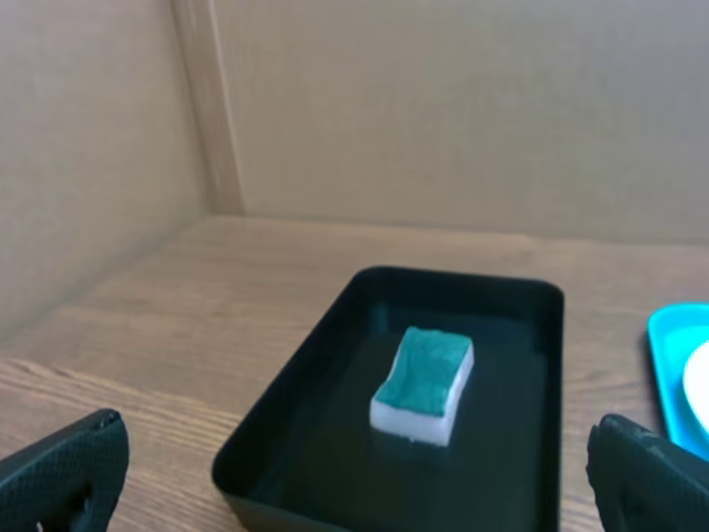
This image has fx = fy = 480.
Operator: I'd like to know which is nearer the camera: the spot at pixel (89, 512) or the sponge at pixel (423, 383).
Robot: the spot at pixel (89, 512)
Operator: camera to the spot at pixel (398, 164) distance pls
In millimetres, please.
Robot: 637mm
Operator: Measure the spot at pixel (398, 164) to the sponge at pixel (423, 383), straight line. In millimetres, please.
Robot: 373mm
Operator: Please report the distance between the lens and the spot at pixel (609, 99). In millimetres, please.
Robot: 510mm
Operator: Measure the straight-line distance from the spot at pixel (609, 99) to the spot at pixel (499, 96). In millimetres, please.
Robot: 115mm
